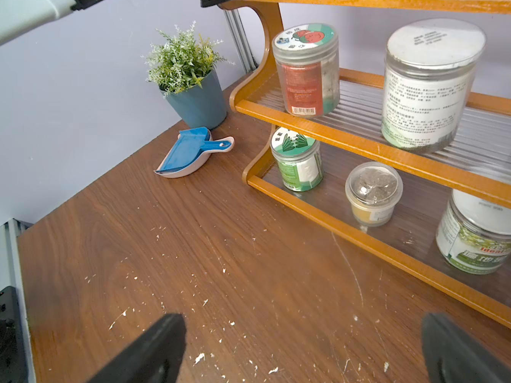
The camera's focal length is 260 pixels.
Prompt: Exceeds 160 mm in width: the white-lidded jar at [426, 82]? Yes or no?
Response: No

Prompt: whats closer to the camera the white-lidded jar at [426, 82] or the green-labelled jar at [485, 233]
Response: The white-lidded jar

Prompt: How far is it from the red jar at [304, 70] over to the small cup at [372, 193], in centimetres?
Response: 18.5 cm

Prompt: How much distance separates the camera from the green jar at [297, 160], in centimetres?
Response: 41.7 cm

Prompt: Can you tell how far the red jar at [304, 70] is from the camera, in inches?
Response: 12.4 in

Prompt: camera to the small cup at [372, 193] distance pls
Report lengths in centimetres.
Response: 37.3 cm

